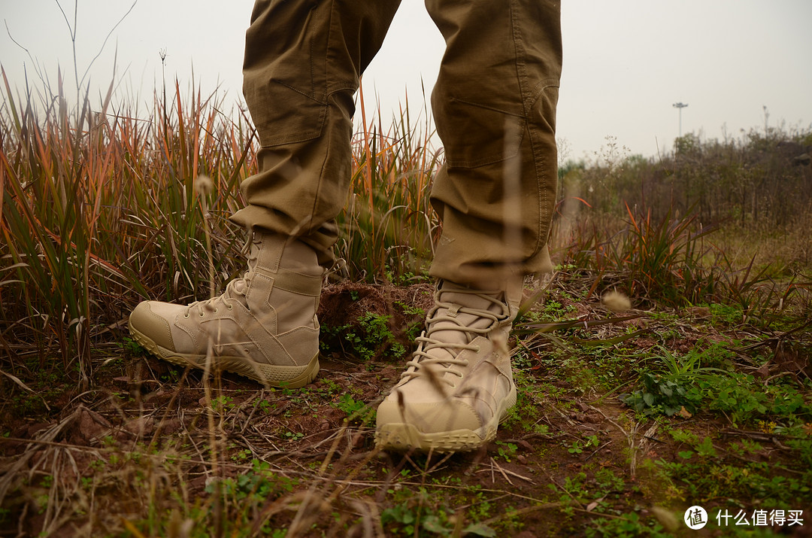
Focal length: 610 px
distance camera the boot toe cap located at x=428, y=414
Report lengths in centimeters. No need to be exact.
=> ~69 cm
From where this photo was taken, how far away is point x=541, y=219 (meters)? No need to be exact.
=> ~0.76 m
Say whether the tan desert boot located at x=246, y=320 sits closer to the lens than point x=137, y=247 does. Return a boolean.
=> true
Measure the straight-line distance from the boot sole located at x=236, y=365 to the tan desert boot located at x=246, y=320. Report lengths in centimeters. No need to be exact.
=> ~7 cm
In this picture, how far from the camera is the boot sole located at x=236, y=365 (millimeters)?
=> ~863 mm
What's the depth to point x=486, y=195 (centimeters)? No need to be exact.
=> ~76 cm
